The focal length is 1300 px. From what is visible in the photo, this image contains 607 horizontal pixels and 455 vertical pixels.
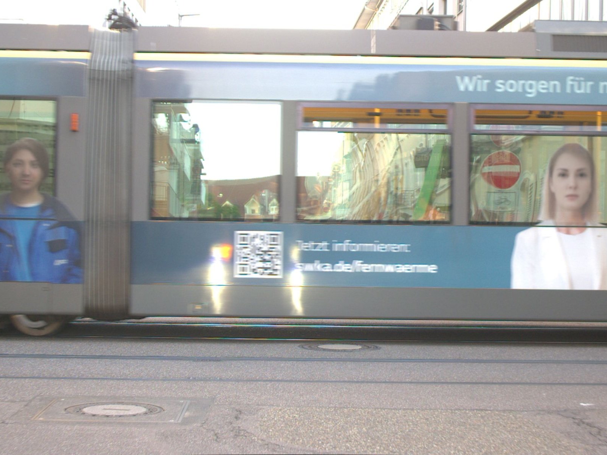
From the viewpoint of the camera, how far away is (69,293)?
13.4 m

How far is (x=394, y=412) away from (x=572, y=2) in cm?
2304

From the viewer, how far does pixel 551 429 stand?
9.20 metres

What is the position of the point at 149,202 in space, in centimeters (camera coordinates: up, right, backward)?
(26, -160, -1349)

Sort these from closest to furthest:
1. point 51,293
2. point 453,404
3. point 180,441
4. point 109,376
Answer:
point 180,441
point 453,404
point 109,376
point 51,293

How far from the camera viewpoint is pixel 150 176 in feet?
44.2

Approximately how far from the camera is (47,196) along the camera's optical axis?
13.4 metres

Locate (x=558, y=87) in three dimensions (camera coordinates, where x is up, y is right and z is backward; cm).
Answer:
(144, 265, -1353)

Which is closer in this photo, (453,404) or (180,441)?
(180,441)

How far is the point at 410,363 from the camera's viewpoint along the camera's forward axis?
41.5 feet

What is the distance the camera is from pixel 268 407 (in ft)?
32.0

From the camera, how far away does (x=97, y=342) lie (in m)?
14.0

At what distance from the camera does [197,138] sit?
15.8m

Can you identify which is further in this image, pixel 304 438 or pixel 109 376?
pixel 109 376

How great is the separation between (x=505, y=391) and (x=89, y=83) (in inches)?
212

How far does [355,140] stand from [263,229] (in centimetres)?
134

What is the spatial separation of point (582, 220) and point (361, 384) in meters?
3.62

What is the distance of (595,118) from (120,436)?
711 cm

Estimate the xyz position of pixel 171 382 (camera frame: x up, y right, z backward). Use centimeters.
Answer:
(-132, -114, -1116)

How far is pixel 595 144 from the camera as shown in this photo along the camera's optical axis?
44.4 ft

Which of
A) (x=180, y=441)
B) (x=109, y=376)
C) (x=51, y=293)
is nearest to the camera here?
(x=180, y=441)

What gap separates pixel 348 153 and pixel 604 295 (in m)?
3.04
